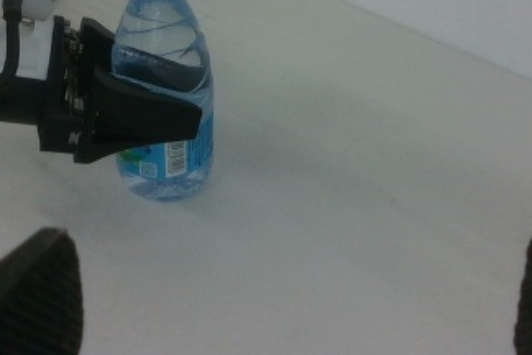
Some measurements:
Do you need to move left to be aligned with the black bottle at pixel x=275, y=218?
I can't answer that: there isn't a black bottle in the photo.
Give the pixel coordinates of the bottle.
x=165, y=79
